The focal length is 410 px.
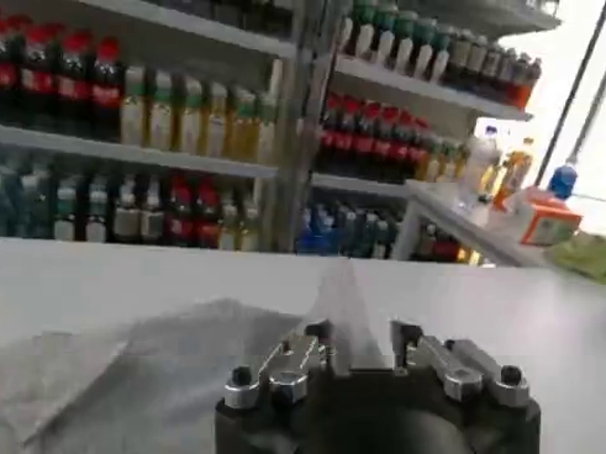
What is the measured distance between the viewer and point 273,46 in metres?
1.155

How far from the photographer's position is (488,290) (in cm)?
58.1

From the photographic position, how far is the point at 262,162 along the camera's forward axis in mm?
1262

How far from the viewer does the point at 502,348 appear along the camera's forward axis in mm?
439

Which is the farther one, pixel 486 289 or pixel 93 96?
pixel 93 96

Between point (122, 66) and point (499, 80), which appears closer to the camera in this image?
point (122, 66)

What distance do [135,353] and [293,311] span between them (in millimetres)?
165

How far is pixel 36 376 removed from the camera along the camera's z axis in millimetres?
286

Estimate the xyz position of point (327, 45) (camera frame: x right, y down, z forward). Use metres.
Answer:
(0.067, -0.474, 1.062)

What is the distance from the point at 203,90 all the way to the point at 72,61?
31.4 centimetres

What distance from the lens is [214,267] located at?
475 millimetres

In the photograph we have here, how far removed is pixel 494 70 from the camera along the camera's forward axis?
140.7 centimetres

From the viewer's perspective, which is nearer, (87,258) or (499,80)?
(87,258)

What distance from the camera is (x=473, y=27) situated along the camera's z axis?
1666mm

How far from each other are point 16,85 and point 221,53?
63.1cm

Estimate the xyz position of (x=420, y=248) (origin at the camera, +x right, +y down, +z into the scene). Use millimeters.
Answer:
(454, 84, 1537)

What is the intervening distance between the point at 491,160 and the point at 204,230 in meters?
0.842
